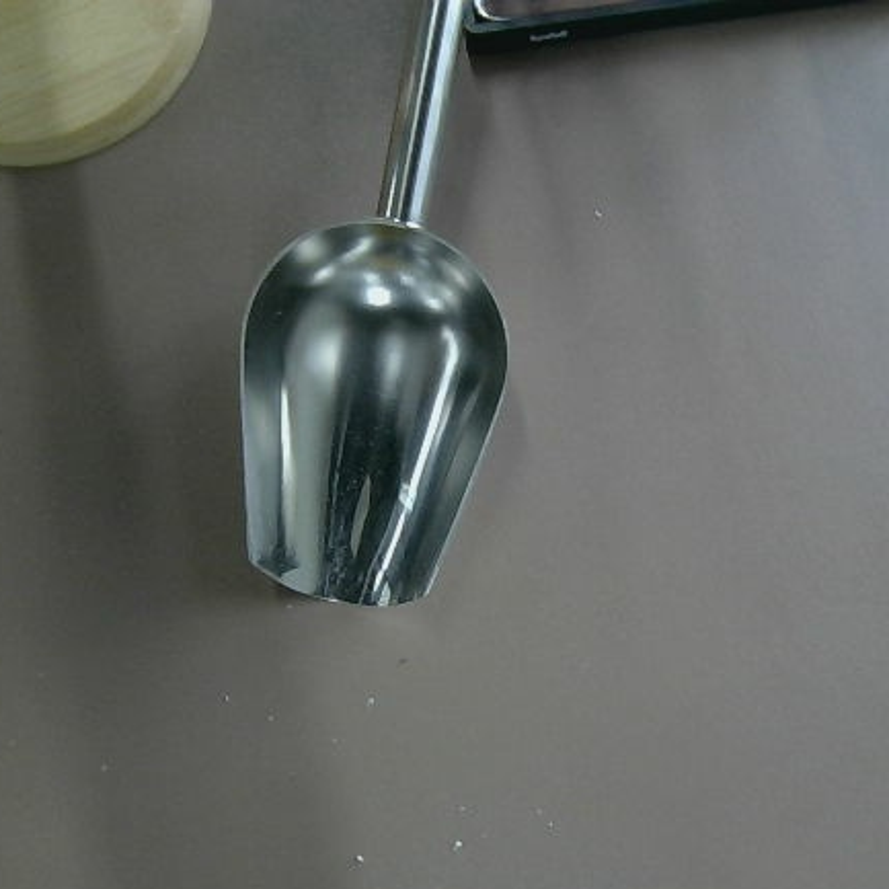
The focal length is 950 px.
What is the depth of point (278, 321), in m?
0.342
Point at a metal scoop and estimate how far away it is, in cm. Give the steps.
Position in the image: (376, 329)
Opposite edges: (251, 302), (493, 302)
Apparent size = 493 - 251 = 242 px
True size ≈ 8.6 cm
Distance from the camera = focal length · true size / apparent size = 950 · 8.6 / 242 = 33.8 cm
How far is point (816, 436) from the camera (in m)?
0.400
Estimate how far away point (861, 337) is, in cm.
40.2
